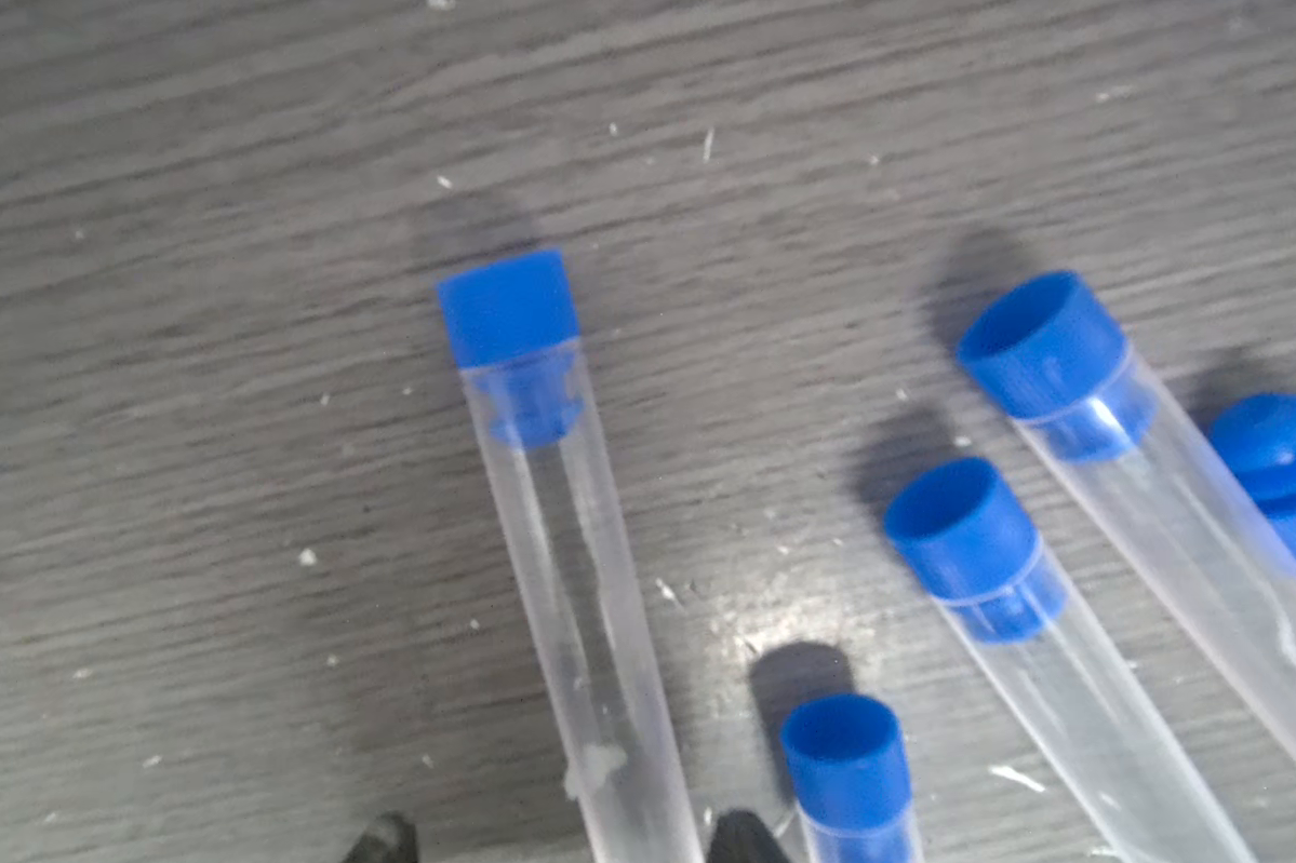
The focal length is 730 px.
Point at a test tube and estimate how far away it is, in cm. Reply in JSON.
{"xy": [506, 302], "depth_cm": 8.4}
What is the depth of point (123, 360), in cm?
9.2
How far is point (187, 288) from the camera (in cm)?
9.1
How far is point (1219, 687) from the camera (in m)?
0.11
